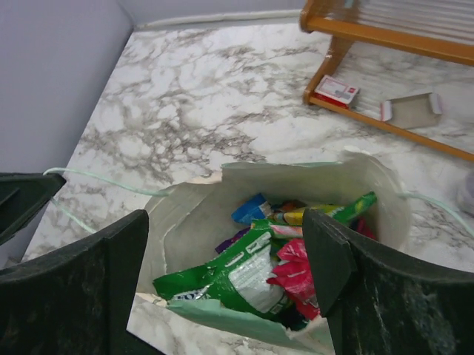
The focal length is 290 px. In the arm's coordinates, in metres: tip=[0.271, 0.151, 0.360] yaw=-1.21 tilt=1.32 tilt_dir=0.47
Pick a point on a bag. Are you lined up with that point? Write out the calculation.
Bag: at (191, 222)
Spot straight below the gripper: (289, 255)
Gap right in the picture ≈ -0.113 m
Gap up in the picture ≈ 0.048 m
Picture right, in the arm's axes = (cos(yaw), sin(yaw)) = (cos(-1.21), sin(-1.21)) = (0.353, -0.936)
Picture up, in the arm's axes = (-sin(yaw), cos(yaw)) = (0.936, 0.353)
Move = gap right * picture right + gap up * picture up = -0.113 * (0.353, -0.936) + 0.048 * (0.936, 0.353) = (0.005, 0.123) m
New position = tip + move = (0.271, 0.151) + (0.005, 0.123) = (0.276, 0.274) m
Length of the move = sqrt(0.005^2 + 0.123^2) = 0.123 m
Lined up (within 0.02 m)? 0.123 >= 0.02, so no
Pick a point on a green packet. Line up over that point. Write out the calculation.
Green packet: at (232, 279)
Spot straight below the gripper: (289, 255)
Gap right in the picture ≈ -0.053 m
Gap up in the picture ≈ -0.019 m
Picture right, in the arm's axes = (cos(yaw), sin(yaw)) = (cos(-1.21), sin(-1.21)) = (0.353, -0.936)
Picture up, in the arm's axes = (-sin(yaw), cos(yaw)) = (0.936, 0.353)
Move = gap right * picture right + gap up * picture up = -0.053 * (0.353, -0.936) + (-0.019) * (0.936, 0.353) = (-0.036, 0.043) m
New position = tip + move = (0.271, 0.151) + (-0.036, 0.043) = (0.235, 0.194) m
Length of the move = sqrt((-0.036)^2 + 0.043^2) = 0.056 m
Lined up before moving (within 0.02 m)? 0.056 >= 0.02, so no
